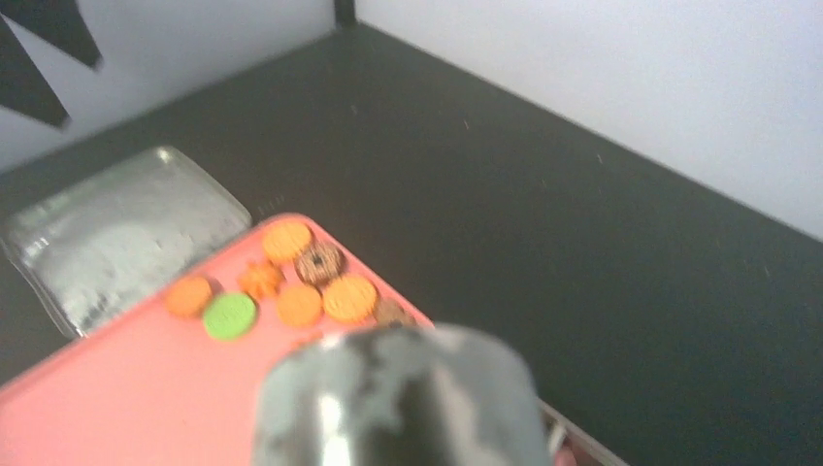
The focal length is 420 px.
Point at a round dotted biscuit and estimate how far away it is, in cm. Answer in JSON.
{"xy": [349, 295], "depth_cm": 37.1}
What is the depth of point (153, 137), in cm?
52.6
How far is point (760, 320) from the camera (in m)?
0.385
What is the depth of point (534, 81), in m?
0.606
